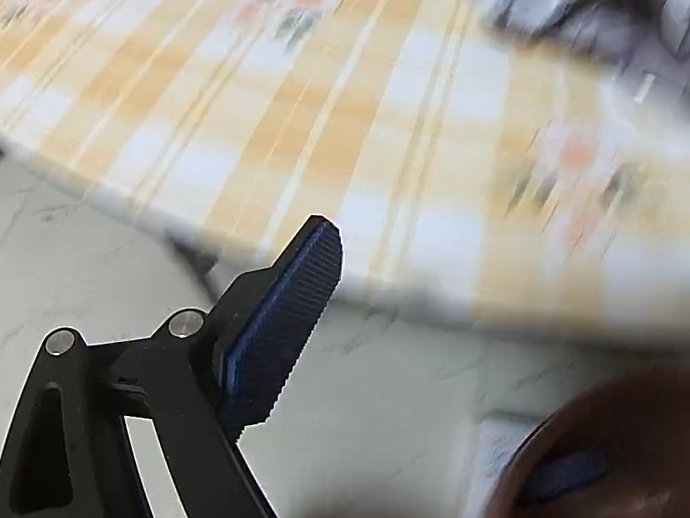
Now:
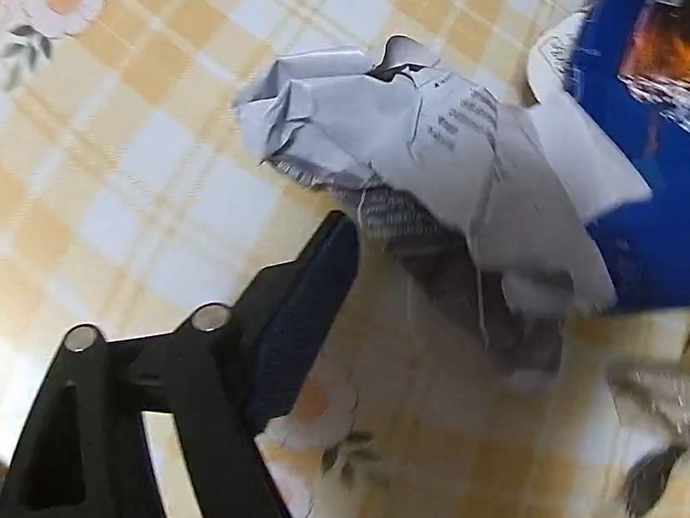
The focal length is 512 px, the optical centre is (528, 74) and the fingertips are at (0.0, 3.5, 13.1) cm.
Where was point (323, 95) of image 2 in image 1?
out of view
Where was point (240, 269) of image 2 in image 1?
[506, 91]
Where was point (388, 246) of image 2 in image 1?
[591, 51]
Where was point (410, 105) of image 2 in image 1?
out of view
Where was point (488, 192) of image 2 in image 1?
out of view
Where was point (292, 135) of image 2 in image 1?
out of view
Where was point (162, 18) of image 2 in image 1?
out of view
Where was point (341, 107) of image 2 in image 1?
out of view
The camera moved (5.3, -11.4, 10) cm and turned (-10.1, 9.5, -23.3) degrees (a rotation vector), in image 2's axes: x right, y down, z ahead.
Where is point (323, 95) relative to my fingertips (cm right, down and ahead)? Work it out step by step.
In image 1: out of view, so can't triangulate
Depth ~ 15.2 cm
Right of the camera ~ -6.4 cm
Down from the camera ~ 0.6 cm
Offset = (right, down, depth) - fingertips = (-6.4, 0.6, 15.2) - (0.0, 3.5, 13.1) = (-6.4, -2.9, 2.1) cm
Between the fingers? no
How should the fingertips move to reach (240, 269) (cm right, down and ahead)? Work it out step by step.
In image 1: (506, 91)
Lens distortion: too large to triangulate
Depth ~ 14.2 cm
Right of the camera ~ -9.6 cm
Down from the camera ~ 6.5 cm
Offset = (right, down, depth) - fingertips = (-9.6, 6.5, 14.2) - (0.0, 3.5, 13.1) = (-9.6, 3.0, 1.1) cm
Between the fingers? no
